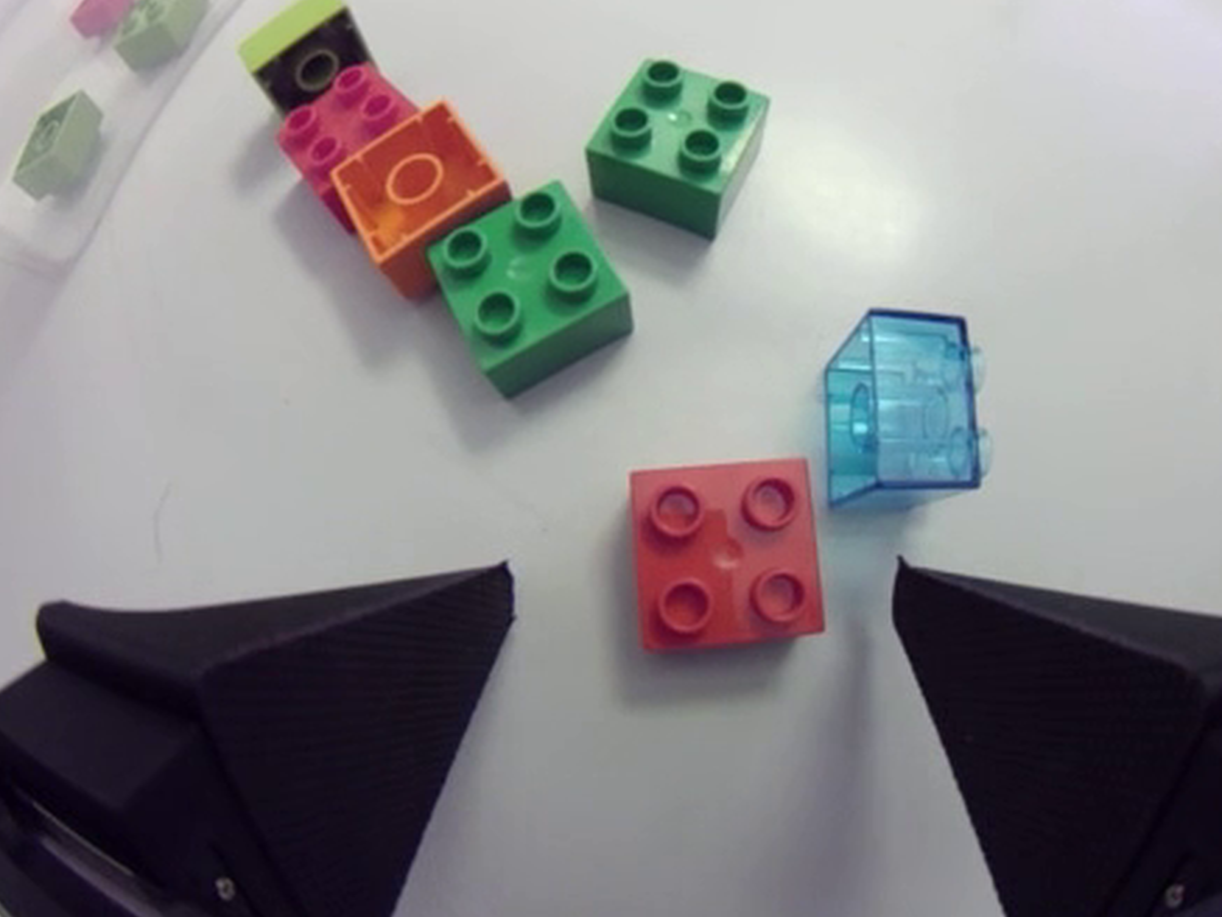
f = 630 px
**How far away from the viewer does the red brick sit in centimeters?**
Around 10.8 centimeters.

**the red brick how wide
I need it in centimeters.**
3.2 centimeters or so.

